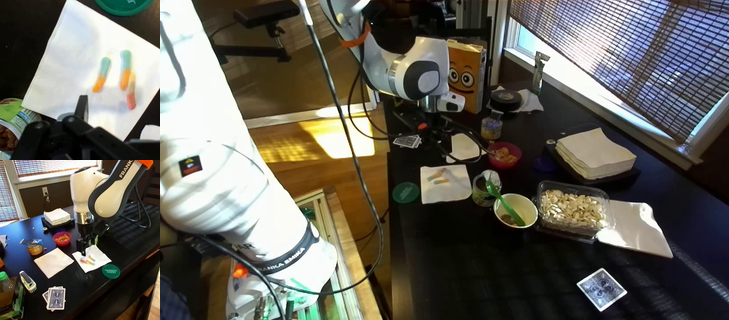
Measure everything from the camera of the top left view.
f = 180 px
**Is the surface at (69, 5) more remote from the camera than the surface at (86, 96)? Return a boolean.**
True

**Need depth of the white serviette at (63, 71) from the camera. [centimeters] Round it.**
~26 cm.

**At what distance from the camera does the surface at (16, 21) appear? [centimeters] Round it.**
~25 cm.

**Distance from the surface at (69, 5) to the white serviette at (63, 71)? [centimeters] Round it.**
~9 cm.

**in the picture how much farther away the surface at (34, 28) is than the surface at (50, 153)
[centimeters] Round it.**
~14 cm.

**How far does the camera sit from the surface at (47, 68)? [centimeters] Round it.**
~26 cm.

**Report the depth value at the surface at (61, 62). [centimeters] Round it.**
~26 cm.

